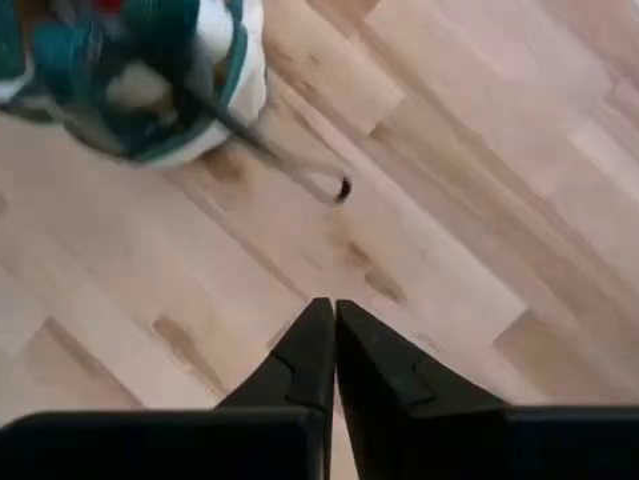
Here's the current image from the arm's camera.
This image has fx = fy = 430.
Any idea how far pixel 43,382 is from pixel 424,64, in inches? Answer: around 12.9 in
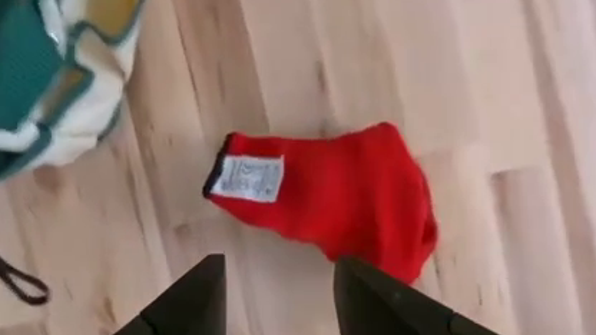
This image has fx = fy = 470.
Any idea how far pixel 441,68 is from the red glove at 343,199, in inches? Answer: around 5.0 in
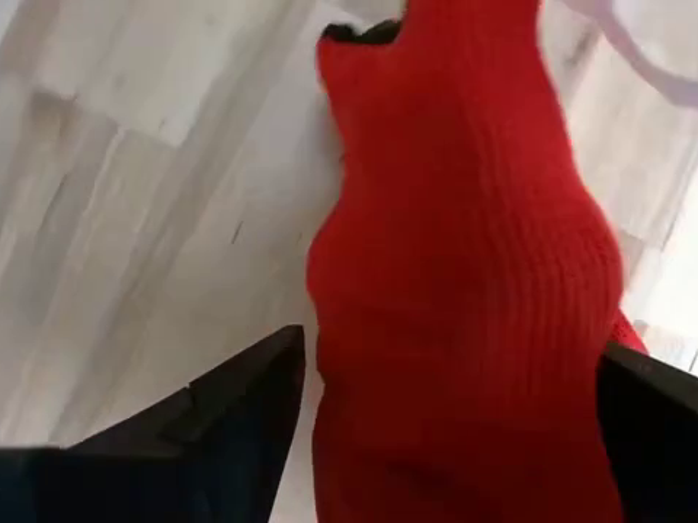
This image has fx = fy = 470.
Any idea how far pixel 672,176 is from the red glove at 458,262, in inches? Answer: around 3.6 in
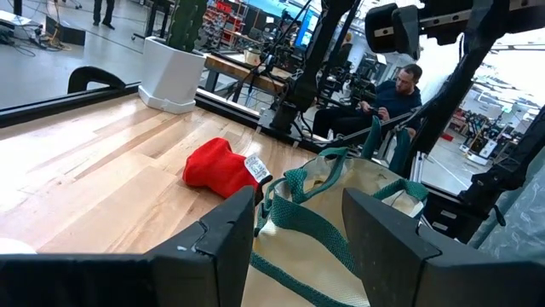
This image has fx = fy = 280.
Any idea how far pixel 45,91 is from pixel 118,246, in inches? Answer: around 108.7 in
